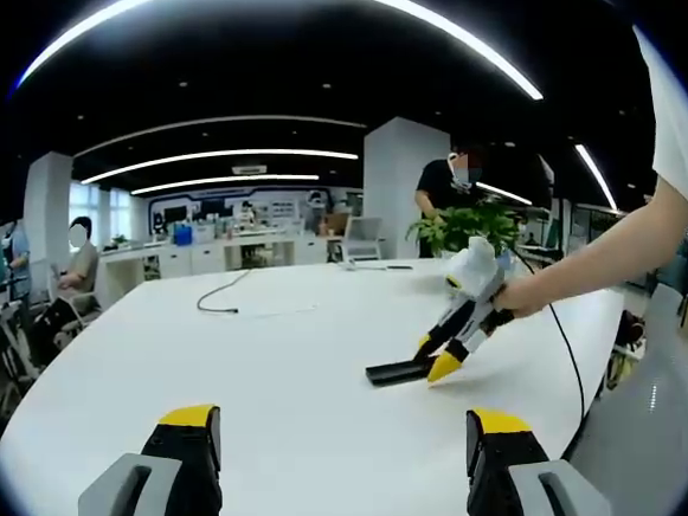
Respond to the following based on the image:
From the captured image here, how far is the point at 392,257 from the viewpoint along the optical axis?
9.861ft

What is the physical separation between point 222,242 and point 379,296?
235.7cm

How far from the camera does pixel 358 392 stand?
30.0 centimetres

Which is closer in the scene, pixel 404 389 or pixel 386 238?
pixel 404 389

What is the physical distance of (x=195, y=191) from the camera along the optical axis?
4465mm

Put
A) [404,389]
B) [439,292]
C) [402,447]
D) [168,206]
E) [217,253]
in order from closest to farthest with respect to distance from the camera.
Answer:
[402,447] → [404,389] → [439,292] → [217,253] → [168,206]

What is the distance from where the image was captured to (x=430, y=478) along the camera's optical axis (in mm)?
155

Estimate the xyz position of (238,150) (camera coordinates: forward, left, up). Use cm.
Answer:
(399.8, 190.0, 199.7)

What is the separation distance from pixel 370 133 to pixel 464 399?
4.112 metres

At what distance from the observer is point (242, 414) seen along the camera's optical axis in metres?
0.243

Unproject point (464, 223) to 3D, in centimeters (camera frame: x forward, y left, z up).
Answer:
(73.0, -38.2, 11.9)

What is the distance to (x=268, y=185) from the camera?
4.972 m

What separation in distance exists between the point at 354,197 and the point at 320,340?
503.0 centimetres

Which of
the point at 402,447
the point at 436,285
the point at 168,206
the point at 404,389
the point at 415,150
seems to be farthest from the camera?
the point at 168,206

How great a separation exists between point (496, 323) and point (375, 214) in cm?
319.3

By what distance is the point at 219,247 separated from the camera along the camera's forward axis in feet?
7.687

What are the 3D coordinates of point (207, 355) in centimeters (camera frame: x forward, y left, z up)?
(37.0, 24.2, -16.5)

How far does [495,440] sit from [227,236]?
341.0 centimetres

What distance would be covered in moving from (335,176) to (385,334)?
521.8 cm

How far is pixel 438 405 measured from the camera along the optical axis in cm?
26.3

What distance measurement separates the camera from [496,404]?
0.806 ft

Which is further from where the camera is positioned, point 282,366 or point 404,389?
point 282,366

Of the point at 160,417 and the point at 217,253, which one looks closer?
the point at 160,417
